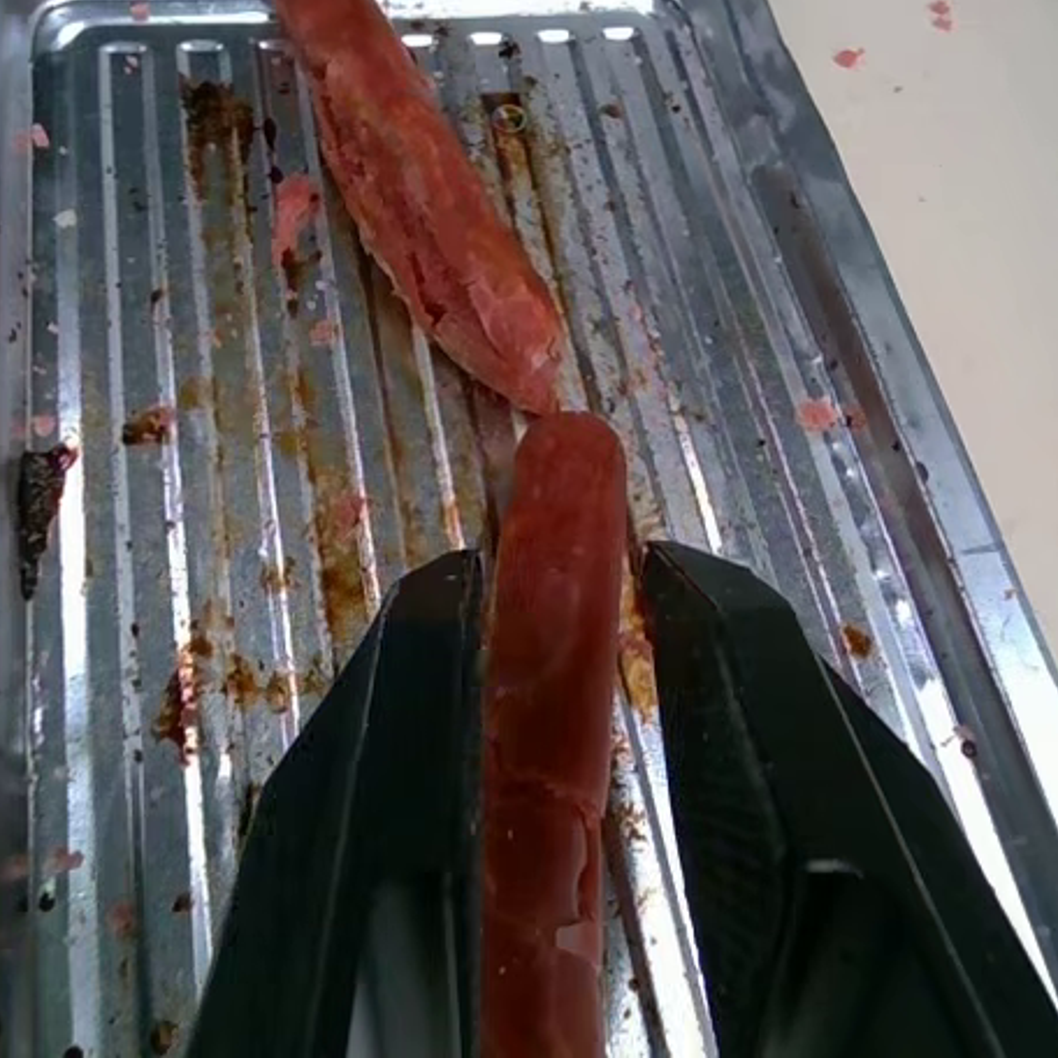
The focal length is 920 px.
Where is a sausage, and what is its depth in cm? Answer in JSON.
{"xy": [455, 263], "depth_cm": 14.1}
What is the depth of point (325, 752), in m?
0.07
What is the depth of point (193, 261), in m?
0.15
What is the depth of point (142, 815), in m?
0.12
